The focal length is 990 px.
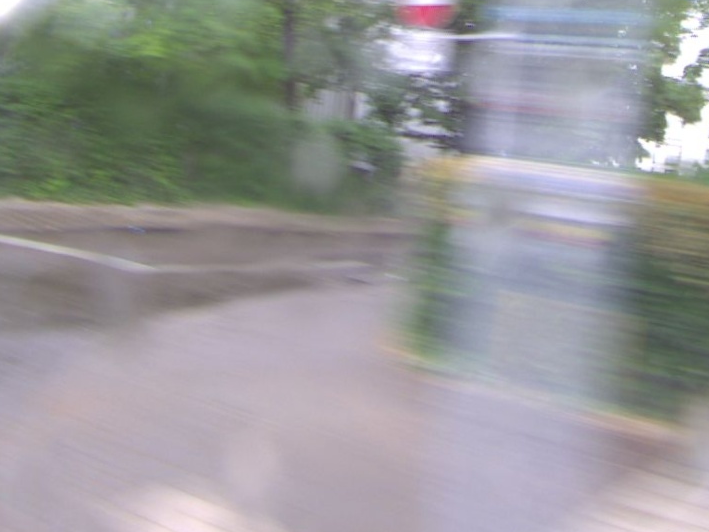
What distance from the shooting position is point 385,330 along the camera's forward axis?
890cm

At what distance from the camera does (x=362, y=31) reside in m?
25.9

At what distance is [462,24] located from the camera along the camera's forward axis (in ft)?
94.0

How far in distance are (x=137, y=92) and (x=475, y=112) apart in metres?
14.5

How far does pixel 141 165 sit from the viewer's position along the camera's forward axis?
19.2m

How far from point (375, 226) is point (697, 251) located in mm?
17305

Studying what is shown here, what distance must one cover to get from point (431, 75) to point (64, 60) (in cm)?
922

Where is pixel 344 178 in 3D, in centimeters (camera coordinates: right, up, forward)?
(-20, 206, 2398)

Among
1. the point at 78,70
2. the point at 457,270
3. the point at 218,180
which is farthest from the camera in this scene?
the point at 218,180

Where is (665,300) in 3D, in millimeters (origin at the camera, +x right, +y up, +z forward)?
(1998, -212, 6232)

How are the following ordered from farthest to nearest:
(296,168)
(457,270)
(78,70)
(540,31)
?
(540,31), (296,168), (78,70), (457,270)

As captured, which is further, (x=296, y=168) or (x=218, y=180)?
(x=296, y=168)

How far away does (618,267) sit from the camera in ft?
21.0

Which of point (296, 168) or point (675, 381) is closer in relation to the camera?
point (675, 381)

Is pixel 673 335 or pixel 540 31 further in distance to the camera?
pixel 540 31

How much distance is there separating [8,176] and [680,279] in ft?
44.7

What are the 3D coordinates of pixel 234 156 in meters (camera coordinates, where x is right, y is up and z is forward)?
(-2.50, 2.24, 20.95)

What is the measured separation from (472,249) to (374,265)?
7.69 metres

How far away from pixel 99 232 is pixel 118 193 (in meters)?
2.92

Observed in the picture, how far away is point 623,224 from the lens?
6.34m

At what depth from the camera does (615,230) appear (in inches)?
251

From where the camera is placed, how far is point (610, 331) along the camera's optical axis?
648cm

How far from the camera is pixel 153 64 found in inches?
724
